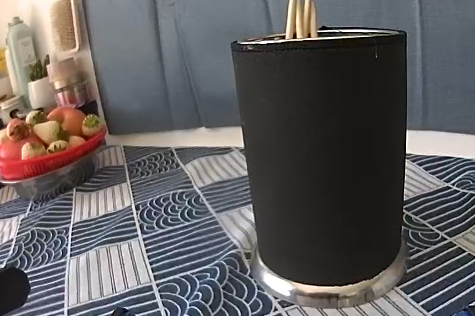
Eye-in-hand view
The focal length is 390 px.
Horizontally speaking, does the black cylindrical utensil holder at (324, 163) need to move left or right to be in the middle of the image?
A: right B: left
B
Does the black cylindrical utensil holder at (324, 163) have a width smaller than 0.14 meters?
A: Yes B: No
A
